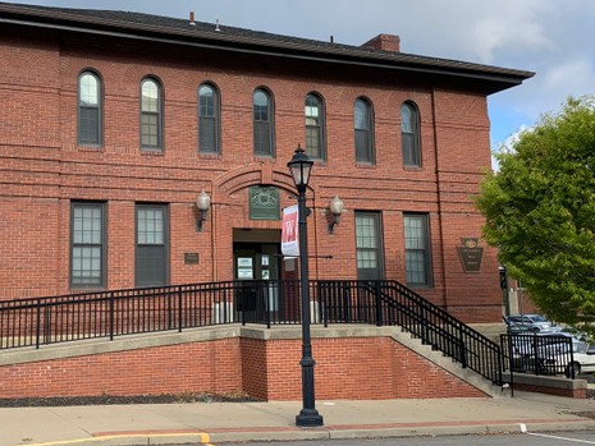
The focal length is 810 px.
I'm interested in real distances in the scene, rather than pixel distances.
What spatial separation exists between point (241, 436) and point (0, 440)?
3.26 m

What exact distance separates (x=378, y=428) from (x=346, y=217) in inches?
328

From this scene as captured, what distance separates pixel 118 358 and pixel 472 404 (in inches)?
261

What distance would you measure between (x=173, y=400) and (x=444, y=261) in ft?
29.8

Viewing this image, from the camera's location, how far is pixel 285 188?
1937cm

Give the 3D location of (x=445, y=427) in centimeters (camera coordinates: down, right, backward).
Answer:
(313, 225, -1277)

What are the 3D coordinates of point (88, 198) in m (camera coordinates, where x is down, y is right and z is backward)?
(-0.52, -4.52, -17.22)

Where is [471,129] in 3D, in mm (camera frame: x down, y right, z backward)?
(-2499, 4609, -22110)

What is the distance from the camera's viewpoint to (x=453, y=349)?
17.2 meters

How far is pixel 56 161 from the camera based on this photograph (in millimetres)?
16749

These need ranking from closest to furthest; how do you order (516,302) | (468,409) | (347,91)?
(468,409) → (347,91) → (516,302)

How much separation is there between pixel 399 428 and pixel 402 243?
873 centimetres

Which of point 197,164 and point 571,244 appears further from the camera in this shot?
point 197,164

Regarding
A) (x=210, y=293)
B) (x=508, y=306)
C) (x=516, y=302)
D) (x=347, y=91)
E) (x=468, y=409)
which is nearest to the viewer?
(x=468, y=409)

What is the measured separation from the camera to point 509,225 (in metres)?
15.7

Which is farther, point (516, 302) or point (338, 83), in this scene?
point (516, 302)

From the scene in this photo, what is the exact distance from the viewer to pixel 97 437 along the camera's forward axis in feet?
34.6

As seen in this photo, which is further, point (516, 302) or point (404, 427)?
point (516, 302)

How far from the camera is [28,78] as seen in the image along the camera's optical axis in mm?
16612

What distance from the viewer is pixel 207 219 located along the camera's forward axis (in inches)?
722

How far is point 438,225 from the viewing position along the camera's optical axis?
2122 cm

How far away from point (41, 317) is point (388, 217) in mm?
8910

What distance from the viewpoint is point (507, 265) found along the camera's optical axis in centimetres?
1594
